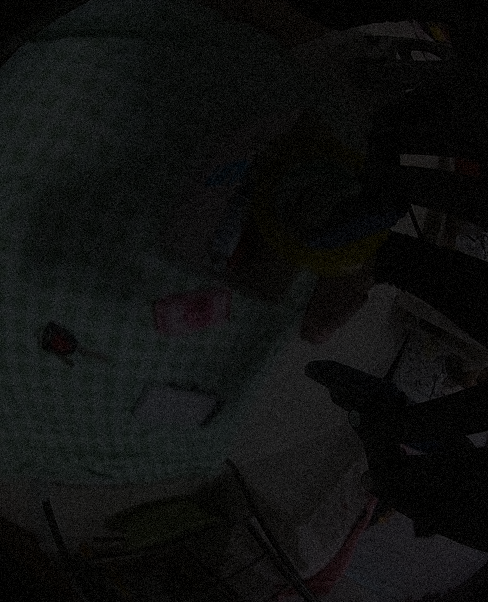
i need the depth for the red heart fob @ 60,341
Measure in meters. Approx. 0.166 metres.
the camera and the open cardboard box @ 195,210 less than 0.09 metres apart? No.
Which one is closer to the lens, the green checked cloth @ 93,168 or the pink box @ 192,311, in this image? The green checked cloth.
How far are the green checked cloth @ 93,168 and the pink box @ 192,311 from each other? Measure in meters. Approx. 0.175 metres.
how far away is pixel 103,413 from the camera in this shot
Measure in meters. Approx. 0.226 metres.
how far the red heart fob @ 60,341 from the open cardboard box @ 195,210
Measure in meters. Approx. 0.180 metres.
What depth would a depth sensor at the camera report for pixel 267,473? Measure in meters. Approx. 0.565 metres.
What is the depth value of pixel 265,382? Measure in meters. Approx. 0.410 metres.
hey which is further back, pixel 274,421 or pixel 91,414 Pixel 274,421.
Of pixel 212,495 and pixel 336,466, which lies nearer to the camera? Pixel 212,495.
